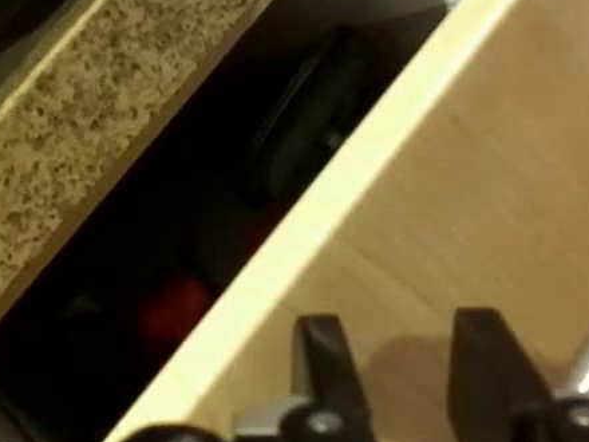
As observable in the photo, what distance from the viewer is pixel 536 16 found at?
0.186m

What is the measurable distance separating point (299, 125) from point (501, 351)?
27.3 centimetres

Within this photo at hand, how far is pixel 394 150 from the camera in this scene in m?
0.175

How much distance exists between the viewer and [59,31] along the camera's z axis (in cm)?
34.0

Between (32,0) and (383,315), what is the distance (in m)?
0.334

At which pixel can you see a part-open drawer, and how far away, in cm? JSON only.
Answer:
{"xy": [503, 196], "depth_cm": 18.5}

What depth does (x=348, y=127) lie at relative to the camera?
1.430 ft

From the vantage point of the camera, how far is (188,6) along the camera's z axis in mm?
332

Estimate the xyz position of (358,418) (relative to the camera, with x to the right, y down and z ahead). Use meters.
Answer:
(0.008, 0.026, 0.129)

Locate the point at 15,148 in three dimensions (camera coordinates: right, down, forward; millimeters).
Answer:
(-89, -23, 308)

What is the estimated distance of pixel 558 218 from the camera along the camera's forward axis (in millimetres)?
190

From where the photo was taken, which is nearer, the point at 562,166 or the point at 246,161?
the point at 562,166

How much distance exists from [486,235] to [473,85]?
27 millimetres

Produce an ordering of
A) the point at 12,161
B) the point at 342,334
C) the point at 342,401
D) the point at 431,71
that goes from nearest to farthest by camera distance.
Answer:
1. the point at 342,401
2. the point at 342,334
3. the point at 431,71
4. the point at 12,161

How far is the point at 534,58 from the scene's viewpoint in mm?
186

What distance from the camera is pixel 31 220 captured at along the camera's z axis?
0.311 meters

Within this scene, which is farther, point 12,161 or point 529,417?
point 12,161

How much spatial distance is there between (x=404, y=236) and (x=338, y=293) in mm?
16
